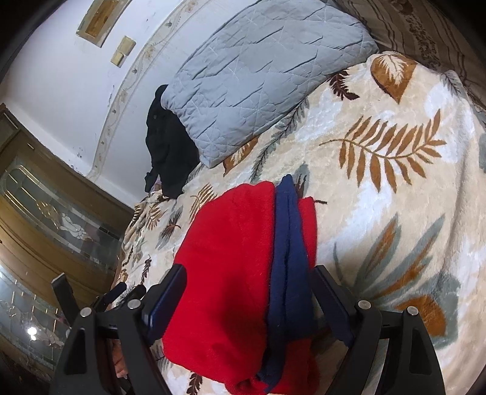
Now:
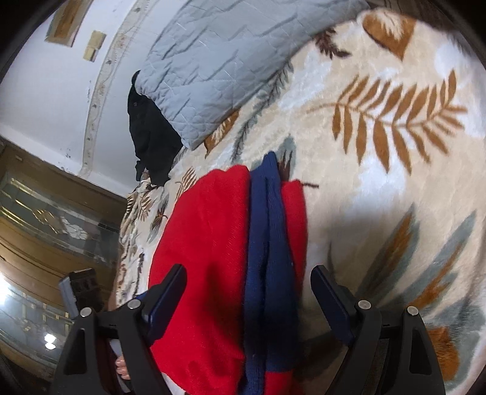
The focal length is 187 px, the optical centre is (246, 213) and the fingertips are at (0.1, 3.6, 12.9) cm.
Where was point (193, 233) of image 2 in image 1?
[223, 233]
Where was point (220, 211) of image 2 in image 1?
[251, 215]
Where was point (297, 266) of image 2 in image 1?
[310, 258]
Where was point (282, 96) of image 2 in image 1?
[299, 129]
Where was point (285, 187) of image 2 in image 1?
[301, 202]
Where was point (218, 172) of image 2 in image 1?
[248, 186]
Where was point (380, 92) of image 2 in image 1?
[378, 131]
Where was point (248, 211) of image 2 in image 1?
[274, 217]
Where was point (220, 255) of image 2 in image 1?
[250, 249]
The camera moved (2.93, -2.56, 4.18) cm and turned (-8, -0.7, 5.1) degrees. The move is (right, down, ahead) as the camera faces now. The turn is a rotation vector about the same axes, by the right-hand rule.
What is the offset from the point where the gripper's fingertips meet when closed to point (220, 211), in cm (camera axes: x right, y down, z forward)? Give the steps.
Same point in image 1: (251, 215)
Lens distortion: small
Corrected for the turn = (251, 215) rotated by (8, 0.7, -5.1) degrees = (252, 188)
Parallax in x = 252 - 220 = 32 px
Pixels from centre = 252 - 246 = 6 px
Depth = (focal length · move right - pixels from centre · move ahead) / parallax = (187 · 2.93 - 6 · 4.18) / 32 = (547.91 - 25.08) / 32 = 522.83 / 32 = 16.3 cm
Right of the camera = (x - centre x) · depth / focal length = (220 - 246) · 16.3 / 187 = -2.3 cm
Down from the camera = (y - centre y) · depth / focal length = (211 - 213) · 16.3 / 187 = -0.2 cm
Offset = (right, down, depth) - fingertips = (-2.3, -0.2, 16.3) - (0.1, 3.6, 12.9) = (-2.4, -3.8, 3.4) cm
Between the fingers? no
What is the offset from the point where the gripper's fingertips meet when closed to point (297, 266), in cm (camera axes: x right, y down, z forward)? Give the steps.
Same point in image 1: (310, 258)
Lens distortion: small
Corrected for the turn = (310, 258) rotated by (8, 0.7, -5.1) degrees = (314, 225)
Parallax in y = 225 - 266 = -41 px
Pixels from centre = 225 - 213 = 12 px
Depth = (focal length · move down - pixels from centre · move ahead) / parallax = (187 · (-2.56) - 12 · 4.18) / (-41) = (-478.72 - 50.16) / (-41) = -528.88 / (-41) = 12.9 cm
Right of the camera ≈ 3.7 cm
Down from the camera ≈ 3.8 cm
Offset = (right, down, depth) - fingertips = (3.7, 3.8, 12.9) - (0.1, 3.6, 12.9) = (3.6, 0.2, 0.0) cm
Between the fingers? maybe
